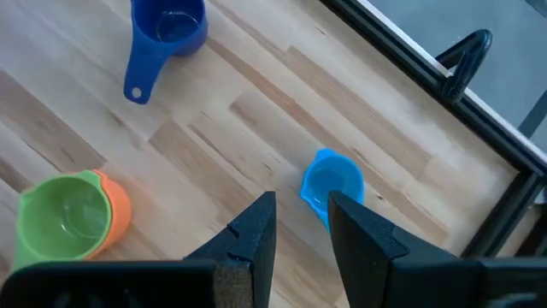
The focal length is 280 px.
**Question:** When the gripper slides sideways to push the light blue cup at 333,174, which side of the gripper trails, right or left, from the camera's view?
**Answer:** left

**Question:** In a mirror-image copy of this picture, where would the light blue cup at 333,174 be relative to the green cup at 65,210: left or right?
**Answer:** left

